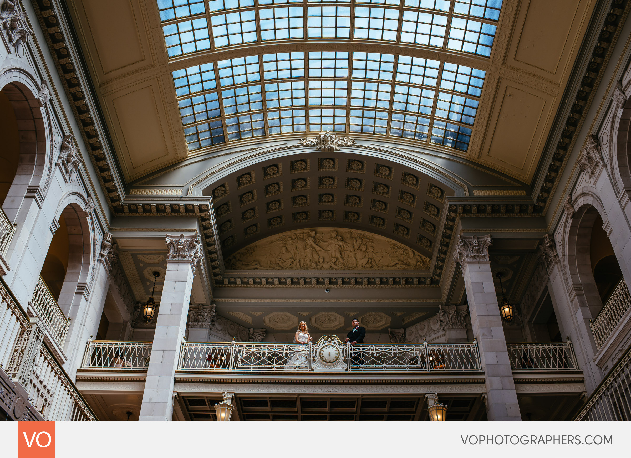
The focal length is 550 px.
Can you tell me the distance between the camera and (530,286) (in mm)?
20797

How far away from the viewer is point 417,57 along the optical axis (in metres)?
19.2

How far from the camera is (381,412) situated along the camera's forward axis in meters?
16.4

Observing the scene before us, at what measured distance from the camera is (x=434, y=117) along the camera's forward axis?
20859 millimetres

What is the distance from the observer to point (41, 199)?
14039mm

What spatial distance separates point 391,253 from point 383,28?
30.0 ft

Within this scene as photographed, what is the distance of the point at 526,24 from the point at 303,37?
289 inches

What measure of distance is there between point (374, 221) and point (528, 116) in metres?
7.96

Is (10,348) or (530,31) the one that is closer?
(10,348)

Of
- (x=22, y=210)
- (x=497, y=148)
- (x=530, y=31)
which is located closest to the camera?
(x=22, y=210)

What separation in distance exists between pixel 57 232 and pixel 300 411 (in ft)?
33.5

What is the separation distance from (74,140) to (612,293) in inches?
606

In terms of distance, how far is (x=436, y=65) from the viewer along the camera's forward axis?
1962cm

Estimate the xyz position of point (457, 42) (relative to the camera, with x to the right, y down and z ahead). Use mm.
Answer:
(4763, -6248, 18531)

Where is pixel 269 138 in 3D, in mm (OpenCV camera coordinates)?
(-1801, -3550, 21703)

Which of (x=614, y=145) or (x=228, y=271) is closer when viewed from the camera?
(x=614, y=145)

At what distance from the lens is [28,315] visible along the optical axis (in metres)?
13.1

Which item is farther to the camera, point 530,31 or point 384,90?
point 384,90

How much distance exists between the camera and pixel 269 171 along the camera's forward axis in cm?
2145

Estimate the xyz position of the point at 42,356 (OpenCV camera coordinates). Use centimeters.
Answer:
(-556, 260, 1128)

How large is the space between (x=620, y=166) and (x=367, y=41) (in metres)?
9.35

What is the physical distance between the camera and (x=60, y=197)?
15.1 m

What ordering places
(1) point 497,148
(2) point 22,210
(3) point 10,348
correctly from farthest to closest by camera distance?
1. (1) point 497,148
2. (2) point 22,210
3. (3) point 10,348
